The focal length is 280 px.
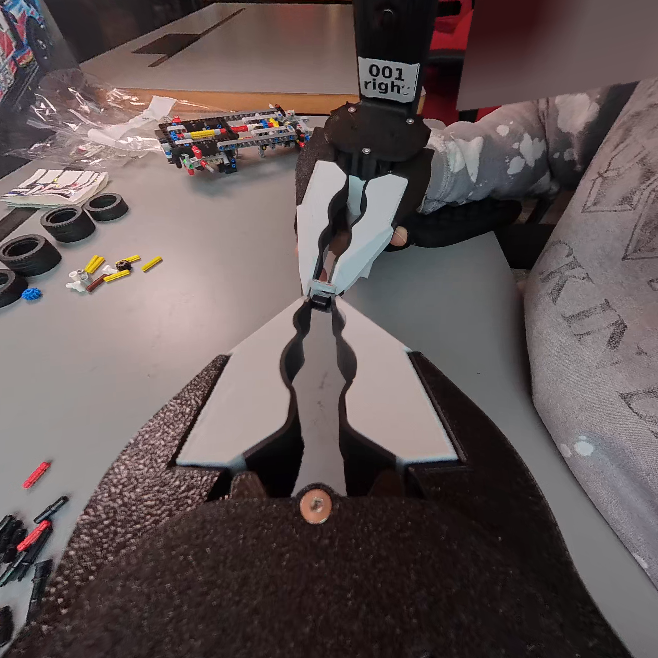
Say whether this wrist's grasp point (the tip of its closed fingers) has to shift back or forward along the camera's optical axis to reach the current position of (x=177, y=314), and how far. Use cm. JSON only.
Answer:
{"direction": "forward", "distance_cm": 10.9}

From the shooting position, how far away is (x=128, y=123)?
461 mm

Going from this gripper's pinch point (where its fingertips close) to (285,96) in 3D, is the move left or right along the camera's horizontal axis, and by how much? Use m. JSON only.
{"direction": "left", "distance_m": 0.083}

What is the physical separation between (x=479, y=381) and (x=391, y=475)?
7.72 inches

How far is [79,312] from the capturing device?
0.262 m

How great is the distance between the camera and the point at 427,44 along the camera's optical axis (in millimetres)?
160

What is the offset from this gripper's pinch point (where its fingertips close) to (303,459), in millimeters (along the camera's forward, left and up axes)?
(38, 17, -104)

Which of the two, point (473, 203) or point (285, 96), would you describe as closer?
point (473, 203)

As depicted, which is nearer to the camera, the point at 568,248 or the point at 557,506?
the point at 557,506

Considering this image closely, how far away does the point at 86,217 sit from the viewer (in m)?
0.324

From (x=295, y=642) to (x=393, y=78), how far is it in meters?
0.259

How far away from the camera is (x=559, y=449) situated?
0.186m

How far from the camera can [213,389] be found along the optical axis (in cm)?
8.2

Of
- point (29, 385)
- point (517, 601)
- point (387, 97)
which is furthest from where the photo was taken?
point (29, 385)

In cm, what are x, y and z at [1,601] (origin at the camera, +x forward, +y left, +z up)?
(14.9, 17.6, -14.7)

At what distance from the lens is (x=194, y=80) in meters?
0.564

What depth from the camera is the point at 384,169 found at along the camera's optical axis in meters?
0.194

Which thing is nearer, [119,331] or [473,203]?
[119,331]

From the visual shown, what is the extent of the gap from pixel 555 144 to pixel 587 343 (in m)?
0.235

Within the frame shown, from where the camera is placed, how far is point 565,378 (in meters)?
0.190

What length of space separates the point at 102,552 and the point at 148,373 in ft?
0.682

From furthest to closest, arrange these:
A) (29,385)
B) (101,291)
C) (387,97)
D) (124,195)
(124,195) > (101,291) > (29,385) > (387,97)

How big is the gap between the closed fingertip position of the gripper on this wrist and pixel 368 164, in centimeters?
11.5

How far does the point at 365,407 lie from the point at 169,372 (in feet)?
0.679

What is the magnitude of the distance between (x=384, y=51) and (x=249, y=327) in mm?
216

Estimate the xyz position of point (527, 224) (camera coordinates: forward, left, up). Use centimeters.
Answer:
(38.7, -27.9, 14.6)

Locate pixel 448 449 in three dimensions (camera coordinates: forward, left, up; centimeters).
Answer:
(6.6, -2.9, -2.9)
